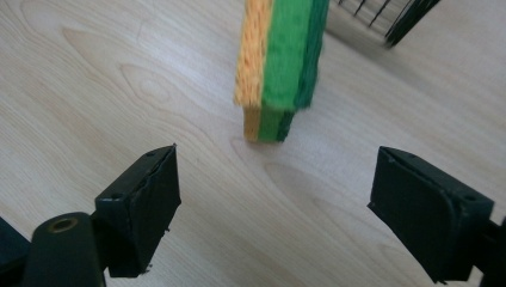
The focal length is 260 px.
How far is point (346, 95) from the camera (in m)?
0.177
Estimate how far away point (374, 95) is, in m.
0.177
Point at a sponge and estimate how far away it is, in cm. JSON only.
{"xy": [283, 24], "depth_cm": 7.9}
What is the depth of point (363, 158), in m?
0.171
